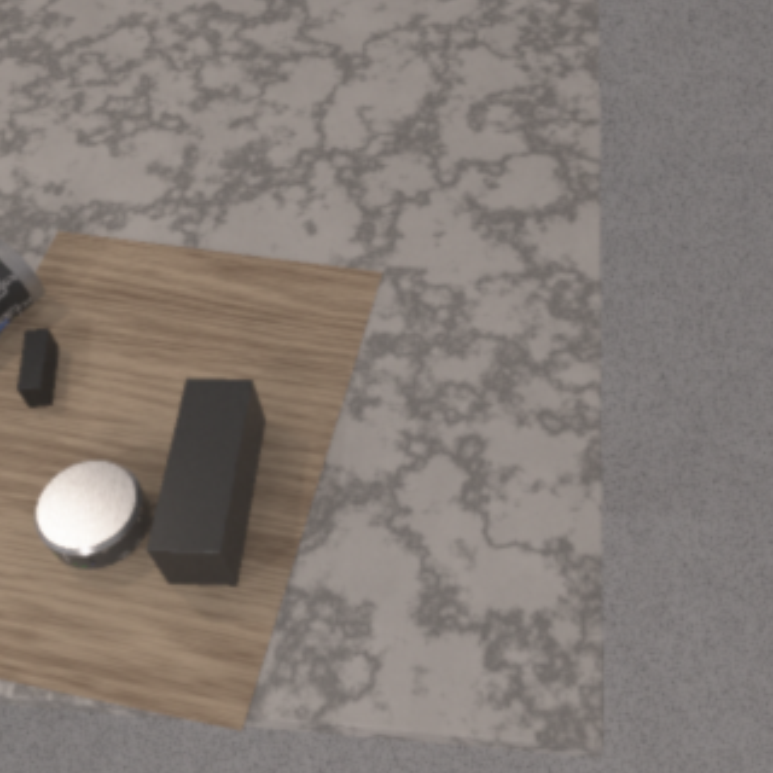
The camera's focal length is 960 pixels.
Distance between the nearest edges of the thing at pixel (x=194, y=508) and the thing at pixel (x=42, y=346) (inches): 5.4
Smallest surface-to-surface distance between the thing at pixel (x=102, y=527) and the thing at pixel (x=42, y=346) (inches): 3.6
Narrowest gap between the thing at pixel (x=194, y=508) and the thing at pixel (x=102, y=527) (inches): 0.9
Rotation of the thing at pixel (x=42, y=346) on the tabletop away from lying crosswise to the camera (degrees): 85
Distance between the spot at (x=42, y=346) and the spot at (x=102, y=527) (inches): 8.0
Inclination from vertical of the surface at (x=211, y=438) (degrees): 90
